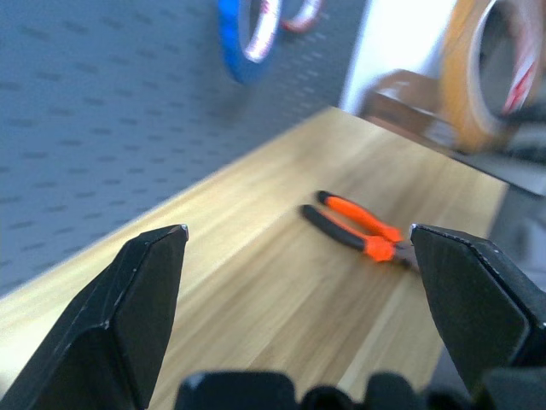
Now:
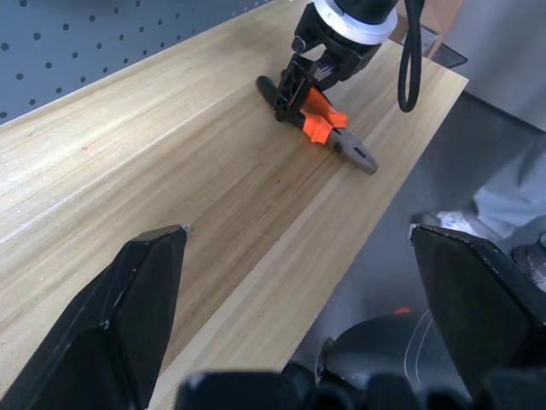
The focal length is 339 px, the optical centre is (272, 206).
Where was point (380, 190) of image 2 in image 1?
hidden
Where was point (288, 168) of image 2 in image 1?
[352, 282]
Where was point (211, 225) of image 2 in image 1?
[287, 345]
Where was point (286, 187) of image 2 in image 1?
[353, 302]
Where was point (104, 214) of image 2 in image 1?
[188, 334]
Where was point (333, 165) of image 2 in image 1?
[394, 277]
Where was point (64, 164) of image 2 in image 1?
hidden
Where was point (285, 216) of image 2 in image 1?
[356, 333]
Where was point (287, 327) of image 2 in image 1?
out of view
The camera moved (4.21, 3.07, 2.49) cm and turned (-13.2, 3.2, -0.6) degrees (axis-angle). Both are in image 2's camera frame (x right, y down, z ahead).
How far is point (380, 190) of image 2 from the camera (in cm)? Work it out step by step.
Same point in image 1: hidden, so can't triangulate
Depth ≈ 30.2 cm
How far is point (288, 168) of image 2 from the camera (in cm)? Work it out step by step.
Same point in image 1: (352, 282)
Lens distortion: small
Corrected for the turn = (352, 282) rotated by (13.2, -3.2, 0.6) degrees = (330, 203)
Disparity in x = 330 - 288 = 42 px
Pixels from centre = 330 - 272 = 58 px
Depth = (focal length · move right - pixels from centre · move ahead) / disparity = (339 · 4.21 - 58 · 2.49) / 42 = (1427.19 - 144.42) / 42 = 1282.77 / 42 = 30.5 cm
